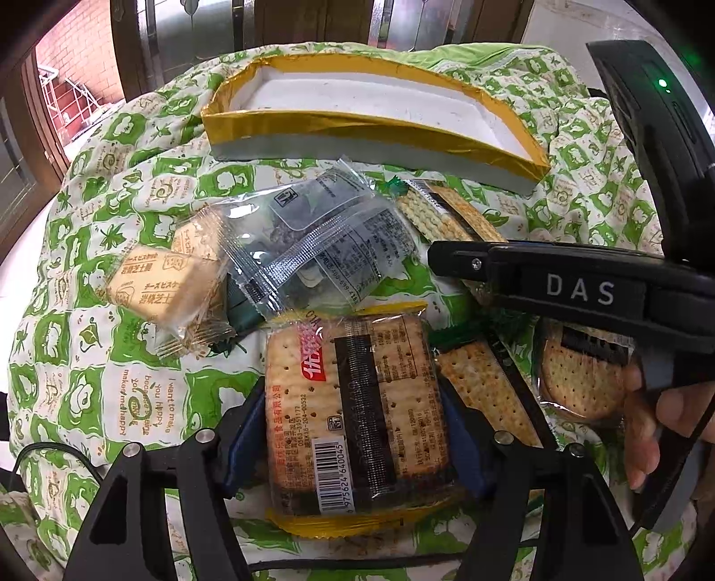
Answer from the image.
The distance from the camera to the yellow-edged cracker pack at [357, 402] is 3.8 inches.
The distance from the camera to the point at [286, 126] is 6.0 inches.
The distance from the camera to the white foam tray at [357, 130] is 6.2 inches.
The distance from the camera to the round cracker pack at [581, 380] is 4.8 inches.
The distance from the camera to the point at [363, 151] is 7.0 inches.
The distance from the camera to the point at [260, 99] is 8.8 inches.
